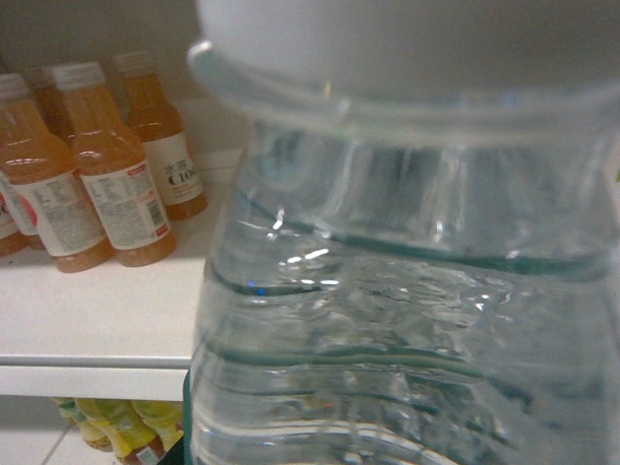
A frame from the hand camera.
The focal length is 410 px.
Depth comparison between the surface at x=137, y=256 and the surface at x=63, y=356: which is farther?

surface at x=137, y=256

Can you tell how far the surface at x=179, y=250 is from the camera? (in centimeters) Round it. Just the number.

45

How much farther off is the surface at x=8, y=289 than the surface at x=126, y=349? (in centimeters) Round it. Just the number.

11

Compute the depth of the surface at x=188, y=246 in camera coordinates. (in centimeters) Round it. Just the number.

46

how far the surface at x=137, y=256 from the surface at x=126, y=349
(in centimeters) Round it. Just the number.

13

